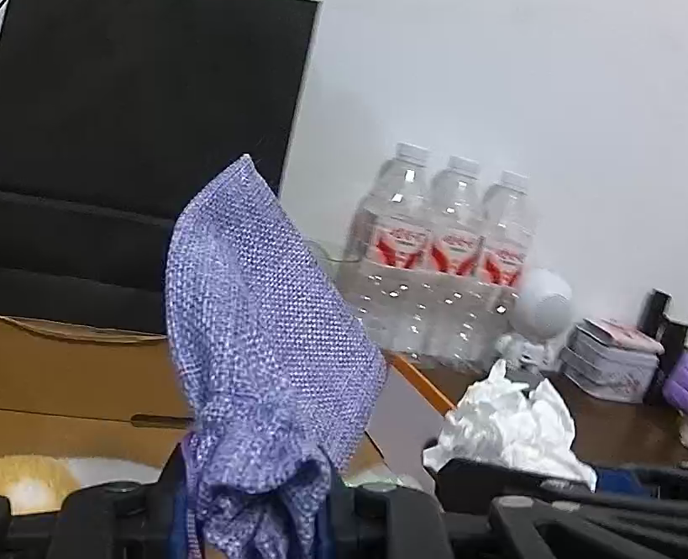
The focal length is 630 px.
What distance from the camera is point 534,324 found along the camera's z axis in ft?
2.247

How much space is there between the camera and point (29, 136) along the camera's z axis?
0.440 metres

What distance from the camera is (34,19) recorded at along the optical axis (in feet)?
1.373

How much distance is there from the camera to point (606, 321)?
2.562 ft

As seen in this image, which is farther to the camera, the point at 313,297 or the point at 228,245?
the point at 313,297

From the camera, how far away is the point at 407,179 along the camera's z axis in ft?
2.044

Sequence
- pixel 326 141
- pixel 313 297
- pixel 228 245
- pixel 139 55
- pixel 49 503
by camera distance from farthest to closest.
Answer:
pixel 326 141 → pixel 139 55 → pixel 49 503 → pixel 313 297 → pixel 228 245

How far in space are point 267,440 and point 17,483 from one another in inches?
6.91

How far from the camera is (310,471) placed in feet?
0.403

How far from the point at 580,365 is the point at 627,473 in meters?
0.608

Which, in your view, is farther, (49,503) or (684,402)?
(684,402)

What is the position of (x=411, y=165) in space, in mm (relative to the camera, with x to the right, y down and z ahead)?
(69, -114, 621)

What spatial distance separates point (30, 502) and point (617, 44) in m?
0.758

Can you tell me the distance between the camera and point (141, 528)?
0.310ft

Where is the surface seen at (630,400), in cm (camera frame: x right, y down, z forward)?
(37.7, 15.1, 74.7)

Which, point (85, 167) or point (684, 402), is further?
point (684, 402)

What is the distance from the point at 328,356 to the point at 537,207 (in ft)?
1.892

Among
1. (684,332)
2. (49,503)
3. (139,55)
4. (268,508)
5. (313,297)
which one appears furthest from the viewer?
(684,332)

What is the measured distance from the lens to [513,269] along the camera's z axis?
0.664m

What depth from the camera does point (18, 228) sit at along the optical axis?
1.492 ft

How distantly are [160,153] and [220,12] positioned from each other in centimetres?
12.5

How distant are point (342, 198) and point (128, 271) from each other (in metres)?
0.248

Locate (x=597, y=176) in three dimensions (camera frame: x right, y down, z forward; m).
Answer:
(0.317, -0.128, 0.729)
